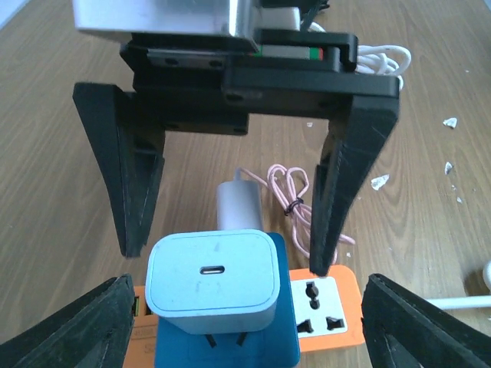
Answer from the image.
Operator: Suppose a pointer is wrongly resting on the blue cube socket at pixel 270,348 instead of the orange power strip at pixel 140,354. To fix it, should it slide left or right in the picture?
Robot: left
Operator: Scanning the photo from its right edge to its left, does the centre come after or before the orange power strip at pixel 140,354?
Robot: before
